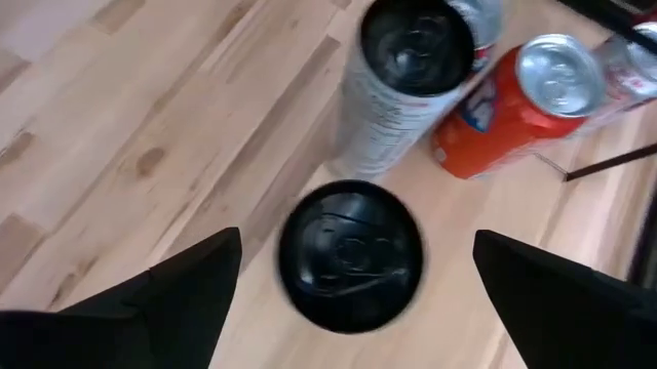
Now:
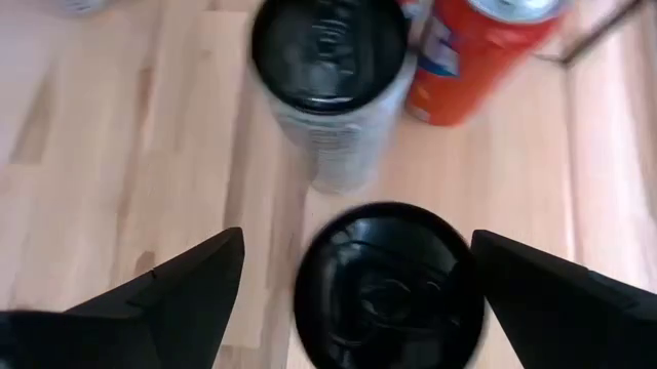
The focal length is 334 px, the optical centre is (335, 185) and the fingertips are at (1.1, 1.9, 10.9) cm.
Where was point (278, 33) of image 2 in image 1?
[385, 20]
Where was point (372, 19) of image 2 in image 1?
[450, 47]
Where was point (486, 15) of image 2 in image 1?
[526, 96]
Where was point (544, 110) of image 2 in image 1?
[536, 204]
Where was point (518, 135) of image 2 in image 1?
[506, 212]
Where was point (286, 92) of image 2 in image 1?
[370, 58]
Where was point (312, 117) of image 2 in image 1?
[379, 83]
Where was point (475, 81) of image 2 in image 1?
[496, 144]
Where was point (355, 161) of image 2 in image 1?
[381, 146]
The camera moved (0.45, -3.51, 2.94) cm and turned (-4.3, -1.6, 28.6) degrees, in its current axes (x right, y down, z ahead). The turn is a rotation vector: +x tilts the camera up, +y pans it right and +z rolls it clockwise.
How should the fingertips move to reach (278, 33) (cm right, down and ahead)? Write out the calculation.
Match in image 1: (385, 20)
Lens distortion: small
With the camera's turn undone = (385, 20) rotated by (4.3, 1.6, -28.6) degrees = (301, -18)
Disparity in y = -18 - 33 = -51 px
Pixels from centre = -18 - 185 = -203 px
Depth = (focal length * move down - pixels from centre * move ahead) / disparity = (334 * (-3.51) - (-203) * 2.94) / (-51) = (-1172.34 - (-596.82)) / (-51) = -575.52 / (-51) = 11.3 cm
Right of the camera = (x - centre x) * depth / focal length = (278 - 335) * 11.3 / 334 = -1.9 cm
Down from the camera = (y - centre y) * depth / focal length = (33 - 185) * 11.3 / 334 = -5.1 cm
From the fingertips = (right, down, depth) - fingertips = (-1.9, -5.1, 11.3) - (1.1, 1.9, 10.9) = (-3.0, -7.0, 0.4) cm
Is that point where the fingertips would close? no
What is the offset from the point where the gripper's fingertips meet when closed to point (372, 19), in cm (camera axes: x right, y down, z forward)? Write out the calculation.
Match in image 1: (450, 47)
Lens distortion: small
With the camera's turn undone = (450, 47) rotated by (4.3, 1.6, -28.6) degrees = (374, -27)
Disparity in y = -27 - 19 = -46 px
Pixels from centre = -27 - 185 = -212 px
Depth = (focal length * move down - pixels from centre * move ahead) / disparity = (334 * (-3.51) - (-212) * 2.94) / (-46) = (-1172.34 - (-623.28)) / (-46) = -549.06 / (-46) = 11.9 cm
Right of the camera = (x - centre x) * depth / focal length = (372 - 335) * 11.9 / 334 = 1.3 cm
Down from the camera = (y - centre y) * depth / focal length = (19 - 185) * 11.9 / 334 = -5.9 cm
From the fingertips = (right, down, depth) - fingertips = (1.3, -5.9, 11.9) - (1.1, 1.9, 10.9) = (0.2, -7.8, 1.0) cm
Is that point where the fingertips would close? no
